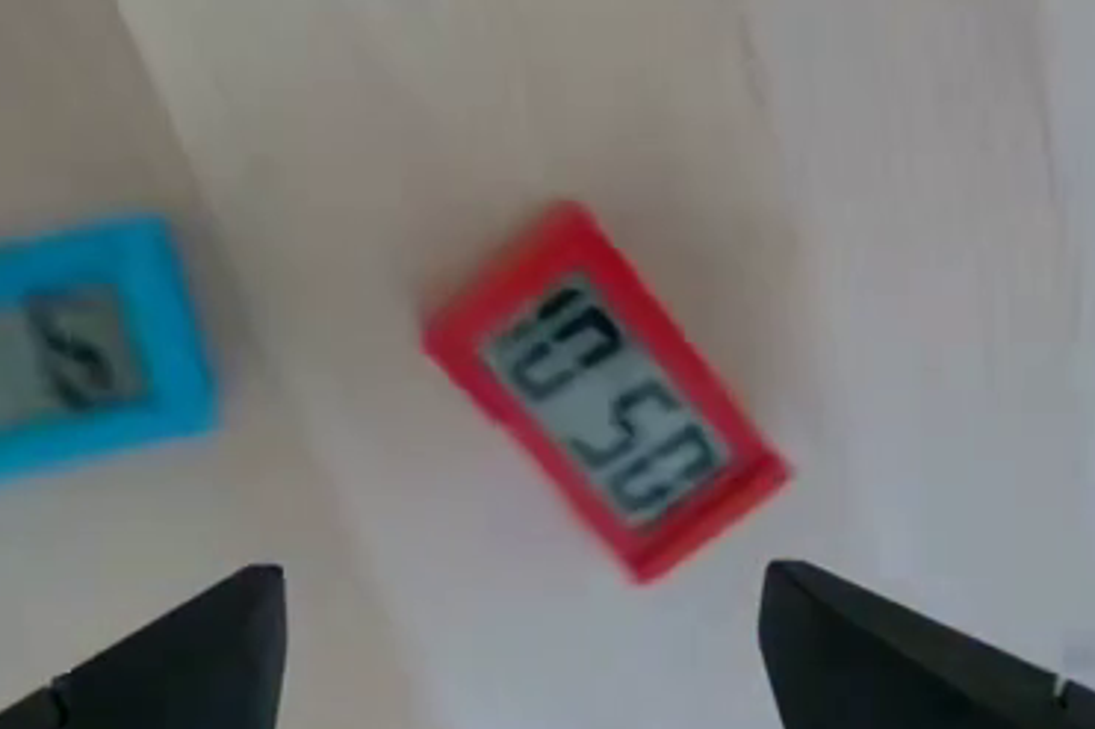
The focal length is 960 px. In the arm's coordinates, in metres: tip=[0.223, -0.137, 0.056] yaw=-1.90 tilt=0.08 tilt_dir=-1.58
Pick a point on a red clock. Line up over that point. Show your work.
Red clock: at (556, 340)
Where the gripper would land: (471, 414)
Offset right in the image ~ 0.013 m
Offset up in the image ~ 0.017 m
Image right, in the arm's axes = (cos(yaw), sin(yaw)) = (cos(-1.90), sin(-1.90)) = (-0.323, -0.946)
Image up, in the arm's axes = (-sin(yaw), cos(yaw)) = (0.946, -0.323)
Move = offset right * image right + offset up * image up = 0.013 * (-0.323, -0.946) + 0.017 * (0.946, -0.323) = (0.012, -0.018) m
Goal = tip + move = (0.223, -0.137) + (0.012, -0.018) = (0.235, -0.155) m
Distance to move = sqrt(0.012**2 + (-0.018)**2) = 0.022 m
Lined up already (within 0.02 m)? 0.022 >= 0.02, so no
